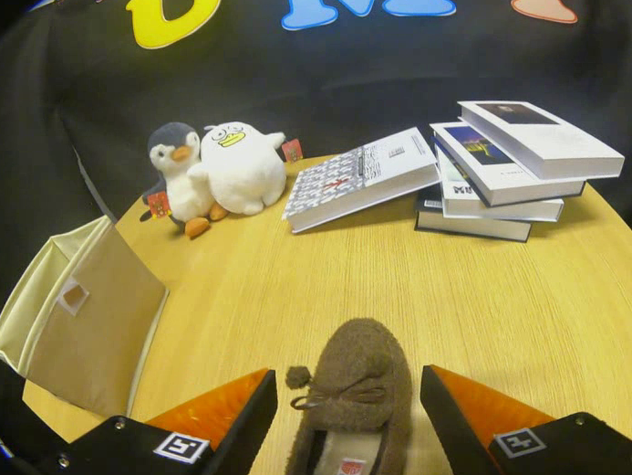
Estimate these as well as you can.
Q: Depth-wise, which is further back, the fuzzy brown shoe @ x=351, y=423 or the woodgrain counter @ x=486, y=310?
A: The woodgrain counter.
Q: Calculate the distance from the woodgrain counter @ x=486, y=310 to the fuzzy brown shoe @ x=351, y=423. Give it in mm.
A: 200 millimeters.
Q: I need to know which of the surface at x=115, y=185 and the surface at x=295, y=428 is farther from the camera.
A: The surface at x=115, y=185.
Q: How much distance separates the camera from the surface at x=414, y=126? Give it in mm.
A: 591 millimeters.
